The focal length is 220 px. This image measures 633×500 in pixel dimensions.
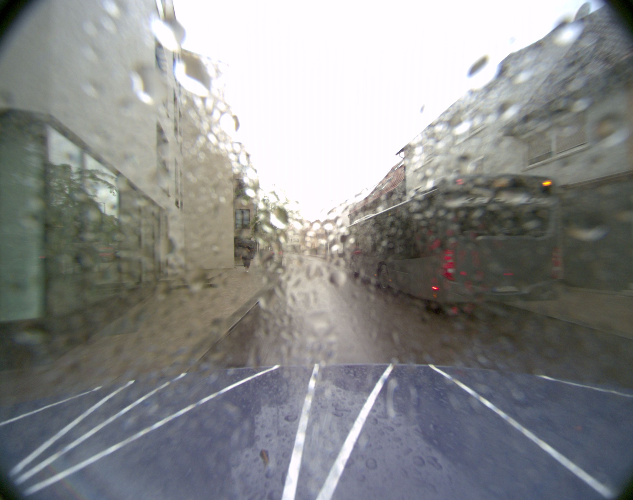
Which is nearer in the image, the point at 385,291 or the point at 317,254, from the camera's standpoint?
the point at 385,291

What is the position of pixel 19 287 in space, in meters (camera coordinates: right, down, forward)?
(-4.03, 0.47, 3.00)

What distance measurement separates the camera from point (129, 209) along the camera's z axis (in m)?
12.6

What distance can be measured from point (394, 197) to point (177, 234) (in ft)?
50.6

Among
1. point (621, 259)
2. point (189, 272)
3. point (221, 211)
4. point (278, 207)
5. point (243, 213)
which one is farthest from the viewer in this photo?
point (243, 213)

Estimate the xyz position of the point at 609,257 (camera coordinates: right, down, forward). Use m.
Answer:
(8.28, 0.14, 6.31)

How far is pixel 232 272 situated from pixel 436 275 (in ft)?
37.3

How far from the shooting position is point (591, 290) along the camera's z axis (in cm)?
666

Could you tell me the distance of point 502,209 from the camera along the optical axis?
4.38 metres

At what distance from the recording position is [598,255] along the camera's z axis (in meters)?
6.51

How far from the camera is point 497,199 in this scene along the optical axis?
447 cm

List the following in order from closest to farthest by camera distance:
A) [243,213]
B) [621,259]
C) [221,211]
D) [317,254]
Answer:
[621,259] → [221,211] → [243,213] → [317,254]

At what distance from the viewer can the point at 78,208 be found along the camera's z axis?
3667 mm

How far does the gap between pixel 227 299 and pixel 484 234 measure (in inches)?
278

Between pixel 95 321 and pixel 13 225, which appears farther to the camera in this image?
pixel 95 321

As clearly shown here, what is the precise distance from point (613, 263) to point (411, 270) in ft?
19.7

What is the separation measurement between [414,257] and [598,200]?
5.81 meters

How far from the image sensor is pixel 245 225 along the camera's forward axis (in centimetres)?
2656

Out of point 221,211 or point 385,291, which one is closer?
point 385,291

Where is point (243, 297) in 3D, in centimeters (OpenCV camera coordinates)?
(-252, 154, 756)

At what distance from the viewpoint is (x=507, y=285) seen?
4433 millimetres

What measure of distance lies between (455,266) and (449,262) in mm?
129

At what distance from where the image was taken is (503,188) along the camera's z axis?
4.45 meters
